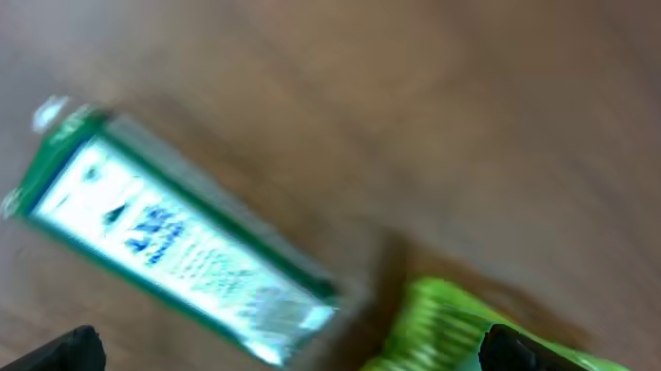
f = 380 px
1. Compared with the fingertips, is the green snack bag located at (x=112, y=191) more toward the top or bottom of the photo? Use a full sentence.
The green snack bag located at (x=112, y=191) is nearer the top of the photo than the fingertips.
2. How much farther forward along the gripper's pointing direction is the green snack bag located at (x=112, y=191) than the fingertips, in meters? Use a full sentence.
Along the gripper's pointing direction, the green snack bag located at (x=112, y=191) lies ahead of the fingertips by 0.024 m.
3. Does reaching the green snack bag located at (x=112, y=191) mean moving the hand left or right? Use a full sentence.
Measured against the claw, the green snack bag located at (x=112, y=191) lies left.
